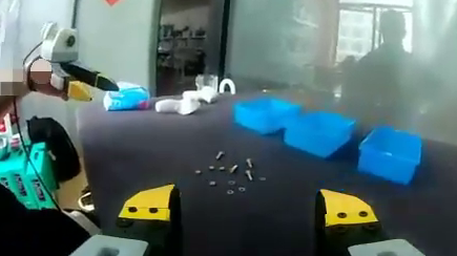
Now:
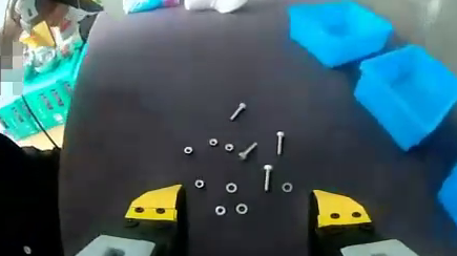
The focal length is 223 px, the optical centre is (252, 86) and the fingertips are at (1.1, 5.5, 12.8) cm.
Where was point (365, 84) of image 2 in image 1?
[289, 132]
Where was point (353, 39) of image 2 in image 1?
[278, 114]
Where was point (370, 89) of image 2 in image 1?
[293, 133]
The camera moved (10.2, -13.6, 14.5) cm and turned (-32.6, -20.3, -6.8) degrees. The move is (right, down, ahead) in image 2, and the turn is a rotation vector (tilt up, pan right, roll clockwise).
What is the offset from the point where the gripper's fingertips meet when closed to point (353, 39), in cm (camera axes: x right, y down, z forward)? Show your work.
Match in image 1: (278, 114)
Lens distortion: too large to triangulate
Estimated depth ≈ 30.0 cm
Right of the camera ≈ 14.9 cm
Down from the camera ≈ -6.9 cm
Offset = (right, down, depth) - fingertips = (14.9, -6.9, 30.0) - (1.1, 5.5, 12.8) = (13.8, -12.4, 17.2) cm
Between the fingers? no
